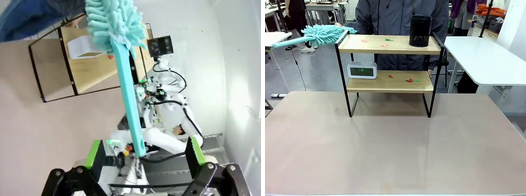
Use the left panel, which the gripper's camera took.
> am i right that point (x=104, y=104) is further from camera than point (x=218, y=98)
nope
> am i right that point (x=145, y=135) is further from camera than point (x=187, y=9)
nope
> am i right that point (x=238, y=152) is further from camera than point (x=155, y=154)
nope
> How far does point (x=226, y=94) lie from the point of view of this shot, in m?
3.11
